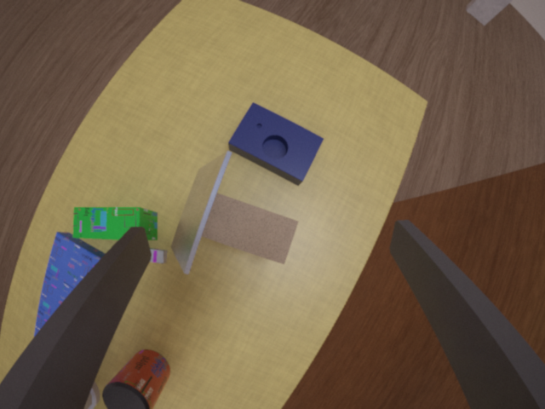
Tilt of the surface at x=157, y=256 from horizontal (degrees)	0 deg
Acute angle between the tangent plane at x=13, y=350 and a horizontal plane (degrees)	0 deg
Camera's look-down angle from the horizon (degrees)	81 deg
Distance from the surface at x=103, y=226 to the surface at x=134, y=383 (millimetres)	203 mm
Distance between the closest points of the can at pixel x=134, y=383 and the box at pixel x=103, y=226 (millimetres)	175 mm
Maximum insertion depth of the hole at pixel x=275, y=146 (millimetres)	20 mm
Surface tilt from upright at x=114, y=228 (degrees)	90 deg
